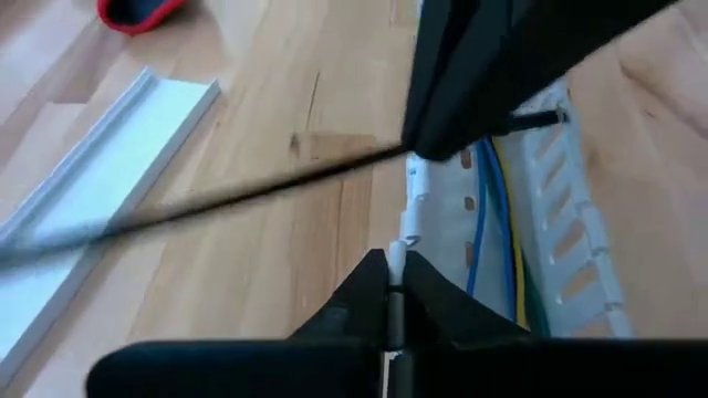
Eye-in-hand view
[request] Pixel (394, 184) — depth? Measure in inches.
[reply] Pixel (394, 184) sits about 7.1 inches away.
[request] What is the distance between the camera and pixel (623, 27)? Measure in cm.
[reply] The depth is 7.5 centimeters.
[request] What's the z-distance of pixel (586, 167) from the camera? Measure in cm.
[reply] The depth is 17.8 centimeters.
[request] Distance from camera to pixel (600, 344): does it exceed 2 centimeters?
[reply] Yes
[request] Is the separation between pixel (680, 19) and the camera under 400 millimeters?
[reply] Yes
